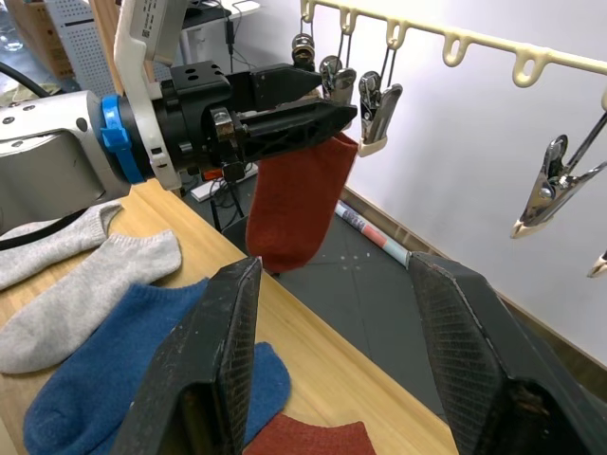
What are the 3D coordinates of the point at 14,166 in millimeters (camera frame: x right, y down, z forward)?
(-140, -29, 174)

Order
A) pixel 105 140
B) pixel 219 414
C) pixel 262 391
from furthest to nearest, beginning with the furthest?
pixel 262 391 → pixel 105 140 → pixel 219 414

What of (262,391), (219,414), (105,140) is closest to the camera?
(219,414)

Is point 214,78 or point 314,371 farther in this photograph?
point 314,371

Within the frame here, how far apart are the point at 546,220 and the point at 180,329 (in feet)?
0.681

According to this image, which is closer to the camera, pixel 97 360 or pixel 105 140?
pixel 105 140

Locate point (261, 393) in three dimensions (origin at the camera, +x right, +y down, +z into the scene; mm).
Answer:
(-37, 136, 298)

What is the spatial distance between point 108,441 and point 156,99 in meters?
0.252

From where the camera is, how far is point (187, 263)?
0.399m

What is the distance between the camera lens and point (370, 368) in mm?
329

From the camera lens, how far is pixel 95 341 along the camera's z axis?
0.320 m

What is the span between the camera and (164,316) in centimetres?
34.2

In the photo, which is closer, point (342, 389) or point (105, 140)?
point (105, 140)

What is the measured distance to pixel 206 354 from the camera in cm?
6.3

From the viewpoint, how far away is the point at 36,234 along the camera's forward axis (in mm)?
227

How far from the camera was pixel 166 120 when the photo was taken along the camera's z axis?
0.200 metres

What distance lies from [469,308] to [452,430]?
27mm

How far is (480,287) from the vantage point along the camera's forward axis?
0.245 ft

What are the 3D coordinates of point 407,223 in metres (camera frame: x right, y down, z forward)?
(0.322, -0.008, 1.182)

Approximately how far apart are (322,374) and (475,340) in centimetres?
28.0

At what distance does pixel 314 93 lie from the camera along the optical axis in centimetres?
26.6

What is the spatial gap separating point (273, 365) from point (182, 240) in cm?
18.8
